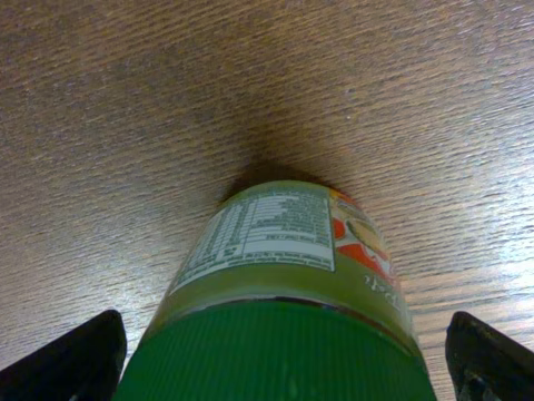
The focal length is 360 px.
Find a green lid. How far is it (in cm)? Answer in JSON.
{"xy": [264, 350], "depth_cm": 5.7}
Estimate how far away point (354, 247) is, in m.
0.085
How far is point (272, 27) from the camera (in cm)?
10.3
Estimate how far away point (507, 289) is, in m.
0.132
